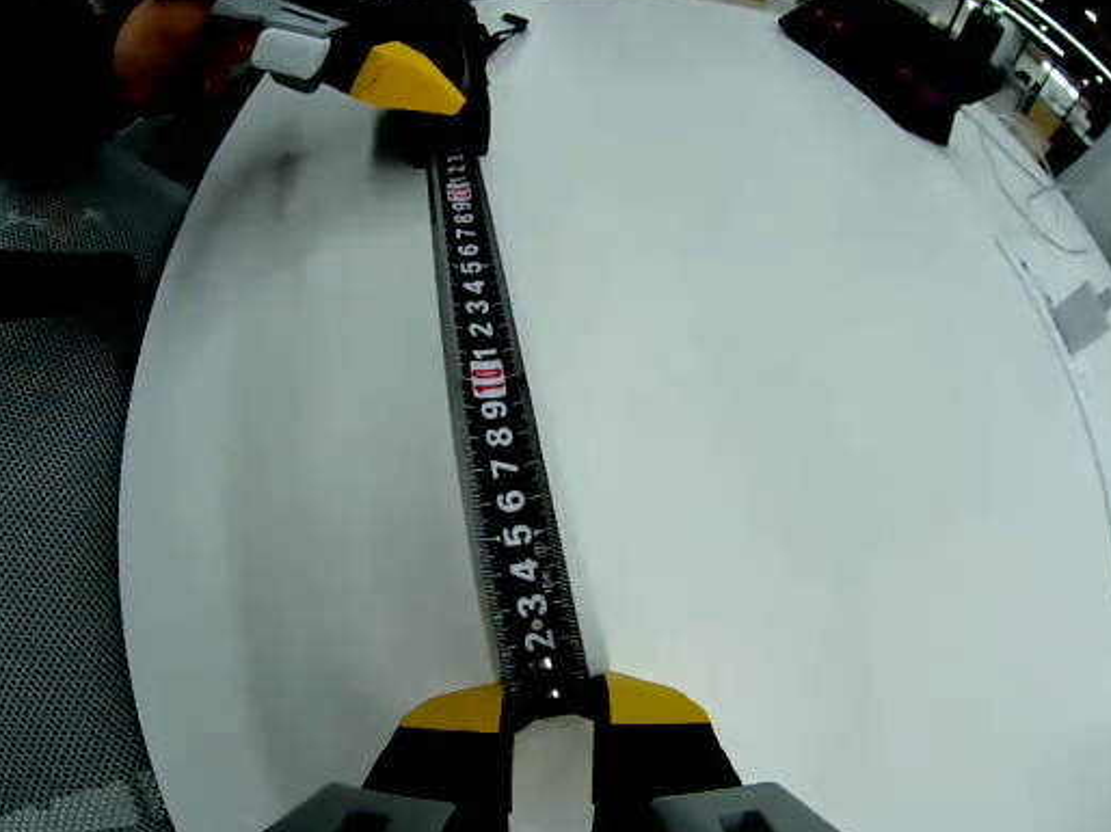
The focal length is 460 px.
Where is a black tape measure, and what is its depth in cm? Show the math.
Position in the image: (513, 528)
Endpoints: (459, 443), (535, 427)
Size in pixels = √((535 − 459)² + (443 − 427)²) = 78 px
Actual size ≈ 2.2 cm
Depth = focal length × actual size / size in pixels = 460 × 2.2 / 78 = 13.0 cm
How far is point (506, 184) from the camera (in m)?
0.187
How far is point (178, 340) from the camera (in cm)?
17.5
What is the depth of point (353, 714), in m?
0.123
